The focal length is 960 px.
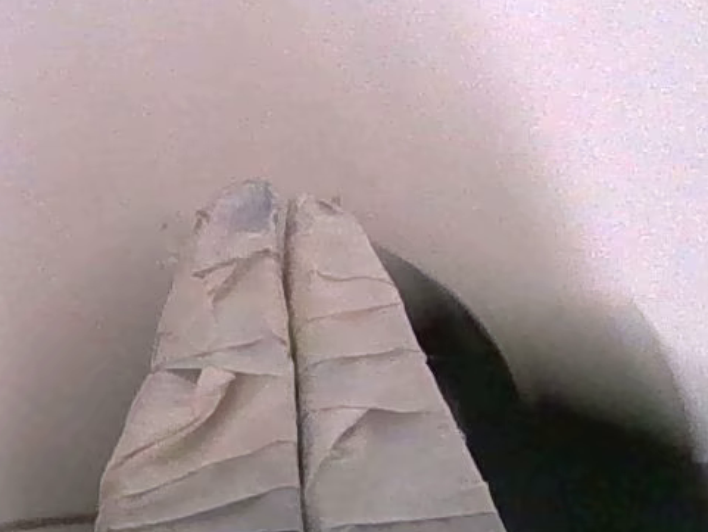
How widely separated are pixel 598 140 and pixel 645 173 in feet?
0.093

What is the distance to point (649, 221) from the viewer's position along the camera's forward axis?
50.8cm

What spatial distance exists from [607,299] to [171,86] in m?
0.231

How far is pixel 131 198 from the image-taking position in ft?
1.413

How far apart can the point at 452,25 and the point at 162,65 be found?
163 millimetres

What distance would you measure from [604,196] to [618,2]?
0.447ft

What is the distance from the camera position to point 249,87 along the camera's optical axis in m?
0.478

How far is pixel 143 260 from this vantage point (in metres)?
0.419

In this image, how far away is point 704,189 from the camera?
528 millimetres

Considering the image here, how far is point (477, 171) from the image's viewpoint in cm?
49.3

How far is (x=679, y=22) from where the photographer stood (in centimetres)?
58.4

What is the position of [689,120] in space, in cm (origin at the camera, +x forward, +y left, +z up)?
(54.9, -17.4, 7.7)

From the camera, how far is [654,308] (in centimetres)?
48.4

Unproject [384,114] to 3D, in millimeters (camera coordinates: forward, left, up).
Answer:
(494, -13, 76)

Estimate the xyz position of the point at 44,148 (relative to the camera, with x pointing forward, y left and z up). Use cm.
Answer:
(43.0, 14.4, 5.4)

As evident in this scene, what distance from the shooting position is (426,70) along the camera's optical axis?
515 millimetres
